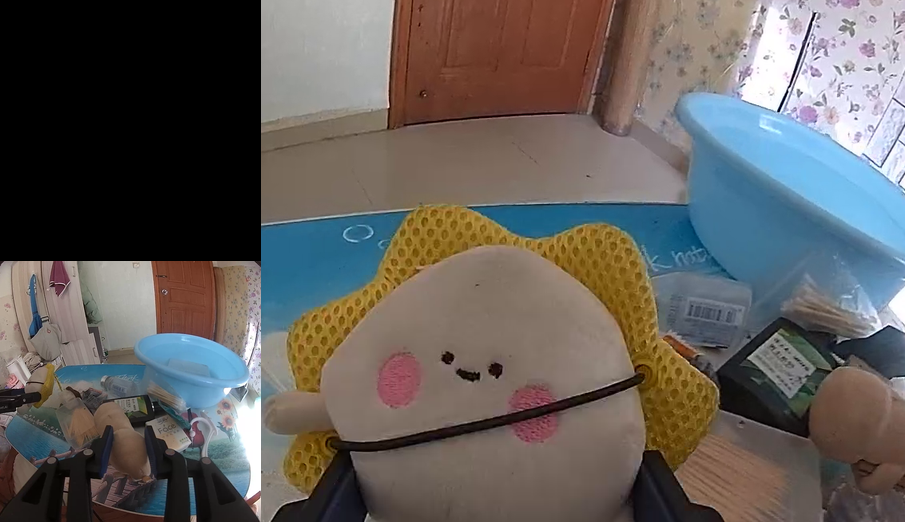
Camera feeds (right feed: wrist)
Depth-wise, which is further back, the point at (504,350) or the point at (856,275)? point at (856,275)
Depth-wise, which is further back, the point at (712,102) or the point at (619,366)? point at (712,102)
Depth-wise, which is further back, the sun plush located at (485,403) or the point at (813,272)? point at (813,272)
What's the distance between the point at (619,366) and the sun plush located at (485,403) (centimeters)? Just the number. 3.3
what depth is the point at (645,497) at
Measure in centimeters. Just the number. 9.7
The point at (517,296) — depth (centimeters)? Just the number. 10.8
